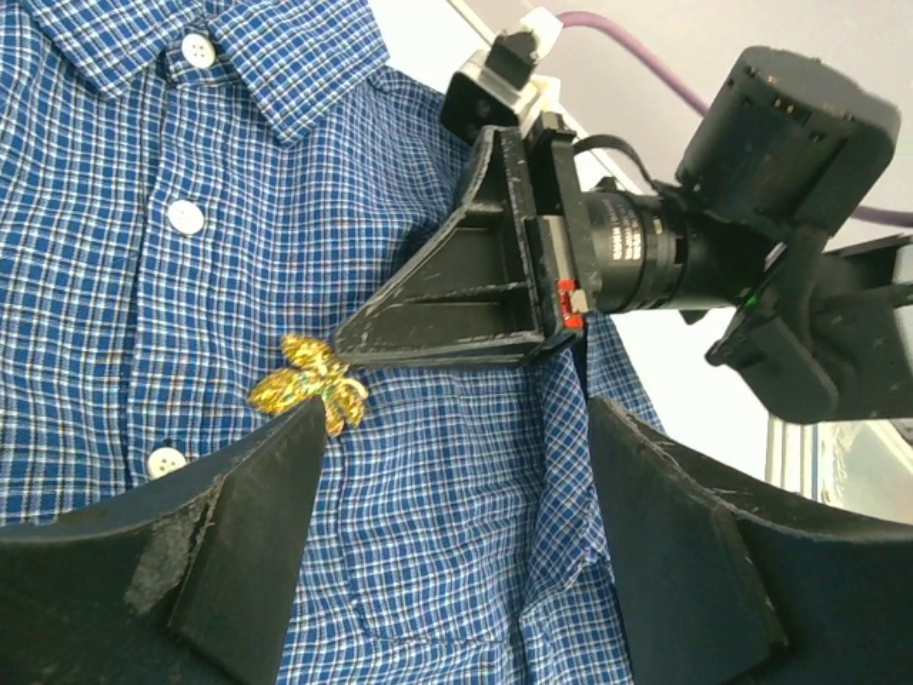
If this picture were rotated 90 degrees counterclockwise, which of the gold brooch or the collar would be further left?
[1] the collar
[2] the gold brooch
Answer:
[1] the collar
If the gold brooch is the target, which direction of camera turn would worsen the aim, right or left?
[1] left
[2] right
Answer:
[2] right
